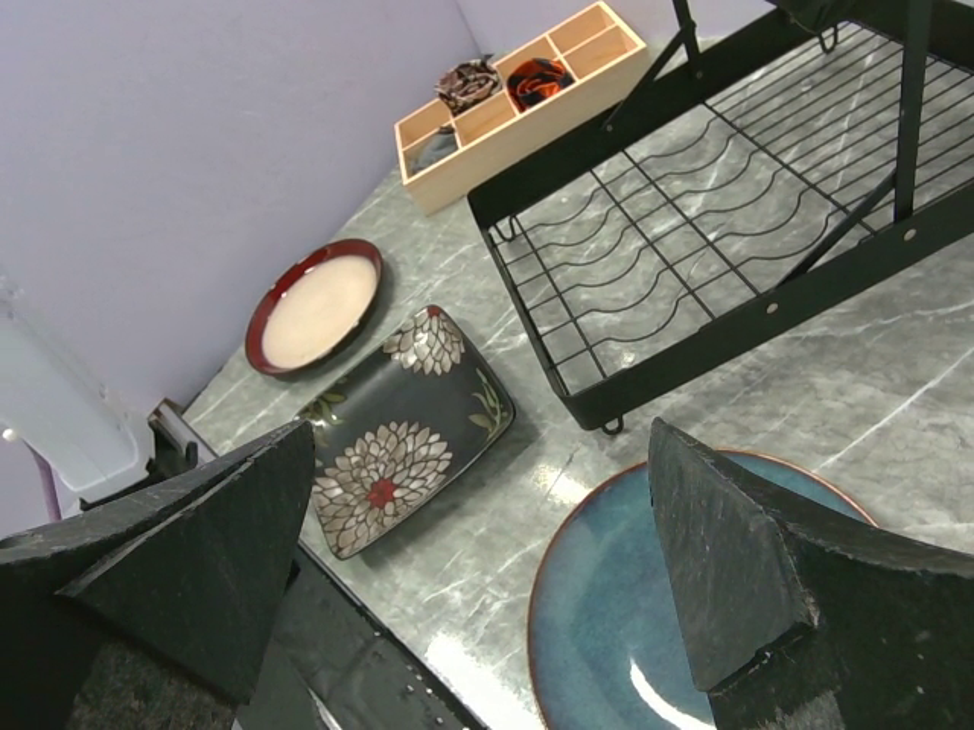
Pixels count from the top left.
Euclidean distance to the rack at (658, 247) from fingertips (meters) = 0.428
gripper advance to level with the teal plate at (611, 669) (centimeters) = 0.5
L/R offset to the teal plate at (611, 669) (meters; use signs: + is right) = 0.072
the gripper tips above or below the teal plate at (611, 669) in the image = above
